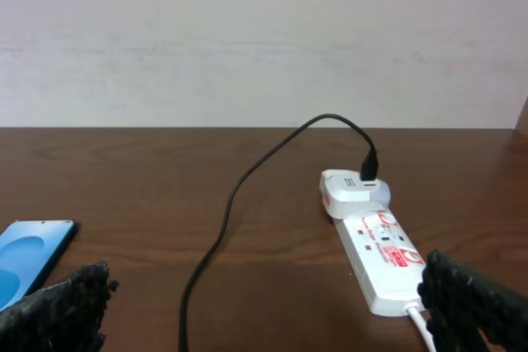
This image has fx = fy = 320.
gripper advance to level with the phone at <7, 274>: 6 inches.
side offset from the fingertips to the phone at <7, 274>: Left 9 inches.
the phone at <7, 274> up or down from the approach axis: Down.
